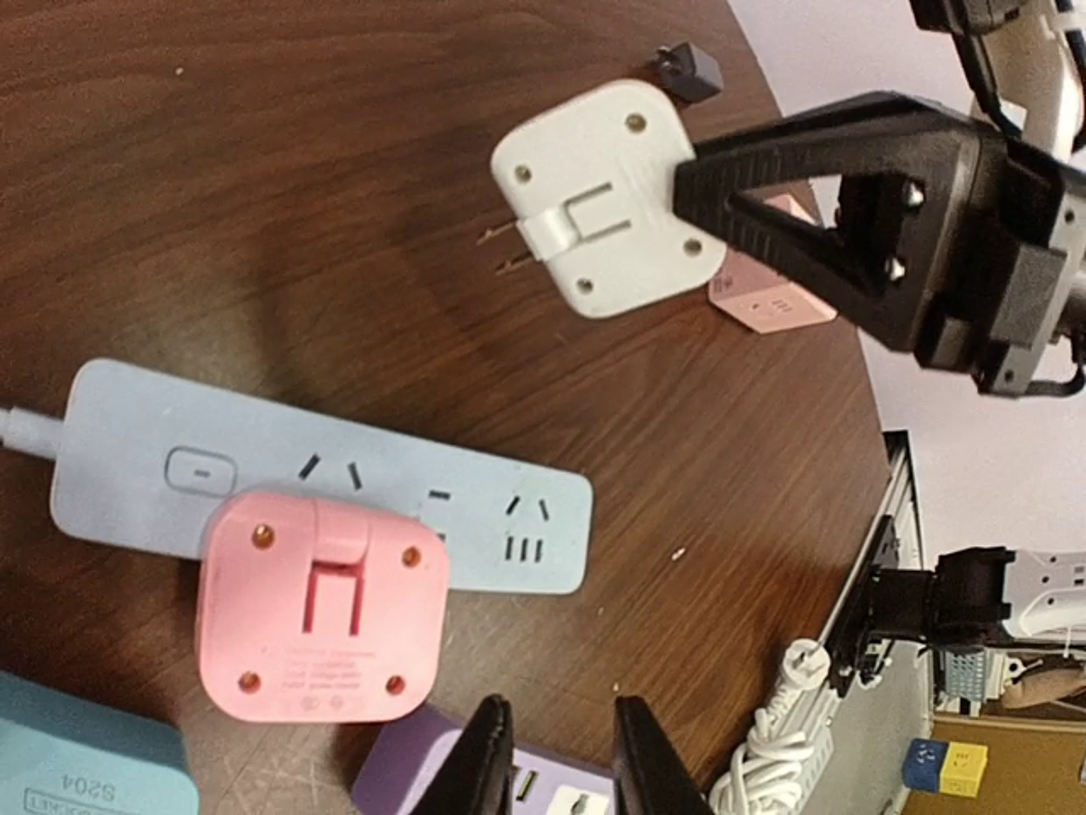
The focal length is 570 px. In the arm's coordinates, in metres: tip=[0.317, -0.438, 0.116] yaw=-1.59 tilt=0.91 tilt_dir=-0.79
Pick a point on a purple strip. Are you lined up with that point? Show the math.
Purple strip: at (409, 773)
Spot straight below the gripper: (404, 653)
Error right in the picture ≈ 0.010 m
Error up in the picture ≈ -0.046 m
Picture right, in the arm's axes = (cos(yaw), sin(yaw)) = (cos(-1.59), sin(-1.59)) = (-0.019, -1.000)
Picture up, in the arm's axes = (-sin(yaw), cos(yaw)) = (1.000, -0.019)
Move = error right × picture right + error up × picture up = 0.010 × (-0.019, -1.000) + (-0.046) × (1.000, -0.019) = (-0.046, -0.009) m
Goal = tip + move = (0.317, -0.438) + (-0.046, -0.009) = (0.271, -0.447) m
Length of the move = √((-0.046)² + (-0.009)²) = 0.047 m
Lined up (within 0.02 m)? 0.047 ≥ 0.02, so no
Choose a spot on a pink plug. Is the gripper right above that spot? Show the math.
Pink plug: at (324, 605)
Spot straight below the gripper: (404, 653)
Error right in the picture ≈ -0.022 m
Error up in the picture ≈ 0.014 m
Picture right, in the arm's axes = (cos(yaw), sin(yaw)) = (cos(-1.59), sin(-1.59)) = (-0.019, -1.000)
Picture up, in the arm's axes = (-sin(yaw), cos(yaw)) = (1.000, -0.019)
Move = error right × picture right + error up × picture up = -0.022 × (-0.019, -1.000) + 0.014 × (1.000, -0.019) = (0.014, 0.022) m
Goal = tip + move = (0.317, -0.438) + (0.014, 0.022) = (0.331, -0.416) m
Length of the move = √(0.014² + 0.022²) = 0.026 m
Lined up (within 0.02 m)? 0.026 ≥ 0.02, so no
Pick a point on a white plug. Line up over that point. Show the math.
White plug: at (594, 202)
Spot straight below the gripper: (404, 653)
Error right in the picture ≈ 0.030 m
Error up in the picture ≈ 0.122 m
Picture right, in the arm's axes = (cos(yaw), sin(yaw)) = (cos(-1.59), sin(-1.59)) = (-0.019, -1.000)
Picture up, in the arm's axes = (-sin(yaw), cos(yaw)) = (1.000, -0.019)
Move = error right × picture right + error up × picture up = 0.030 × (-0.019, -1.000) + 0.122 × (1.000, -0.019) = (0.121, -0.032) m
Goal = tip + move = (0.317, -0.438) + (0.121, -0.032) = (0.438, -0.470) m
Length of the move = √(0.121² + (-0.032)²) = 0.125 m
Lined up to begin with (within 0.02 m)? 0.125 ≥ 0.02, so no
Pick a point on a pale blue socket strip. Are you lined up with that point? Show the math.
Pale blue socket strip: at (511, 511)
Spot straight below the gripper: (404, 653)
Error right in the picture ≈ 0.045 m
Error up in the picture ≈ 0.040 m
Picture right, in the arm's axes = (cos(yaw), sin(yaw)) = (cos(-1.59), sin(-1.59)) = (-0.019, -1.000)
Picture up, in the arm's axes = (-sin(yaw), cos(yaw)) = (1.000, -0.019)
Move = error right × picture right + error up × picture up = 0.045 × (-0.019, -1.000) + 0.040 × (1.000, -0.019) = (0.039, -0.046) m
Goal = tip + move = (0.317, -0.438) + (0.039, -0.046) = (0.356, -0.484) m
Length of the move = √(0.039² + (-0.046)²) = 0.060 m
Lined up (within 0.02 m)? 0.060 ≥ 0.02, so no
